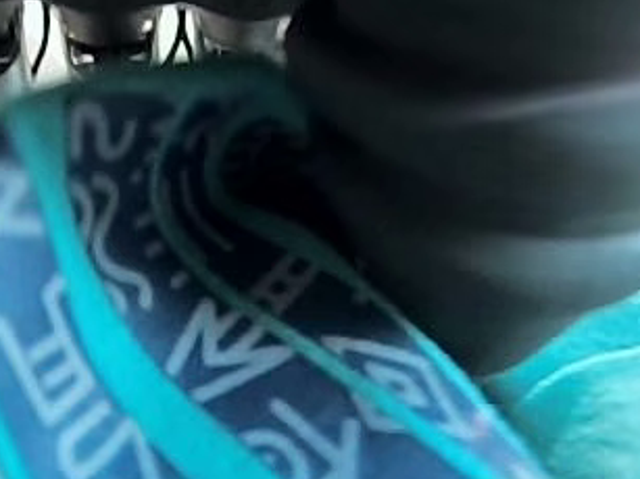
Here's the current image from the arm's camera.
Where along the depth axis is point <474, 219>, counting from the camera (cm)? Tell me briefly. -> From where the picture was taken, point <474, 219> is about 7cm away.
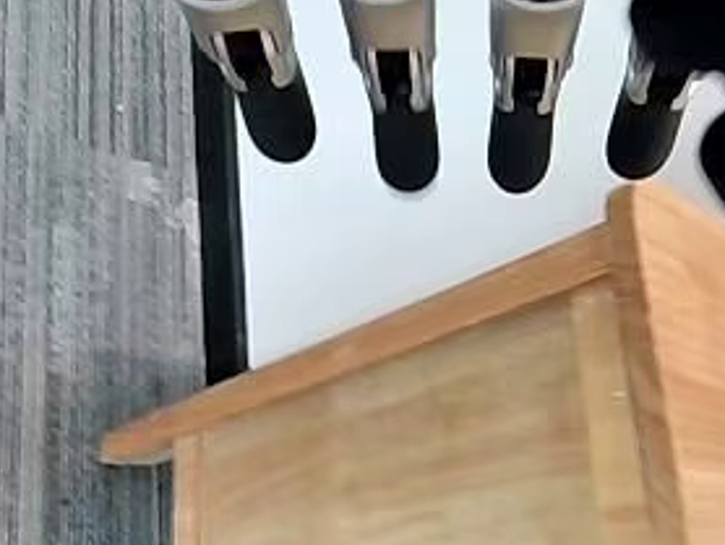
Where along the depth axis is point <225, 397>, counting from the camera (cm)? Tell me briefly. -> From where the picture was taken, point <225, 397> is about 53cm away.
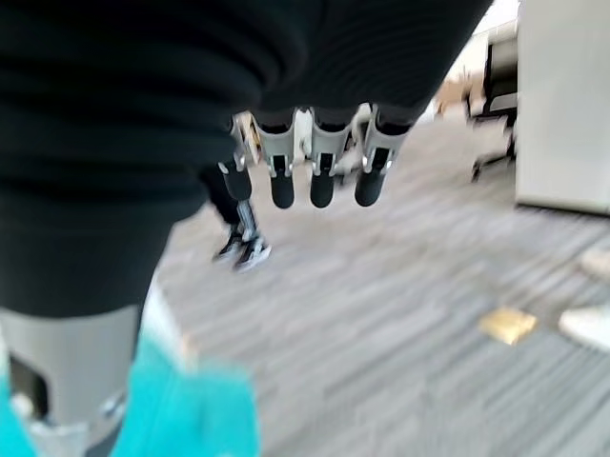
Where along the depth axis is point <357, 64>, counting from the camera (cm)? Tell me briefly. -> From where the picture was taken, point <357, 64> is about 7cm away.
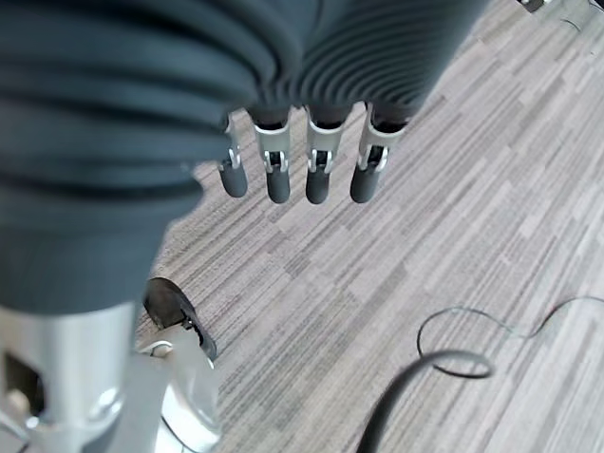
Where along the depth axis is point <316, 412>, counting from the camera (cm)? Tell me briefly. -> From where the picture was taken, point <316, 412> is about 56cm away.
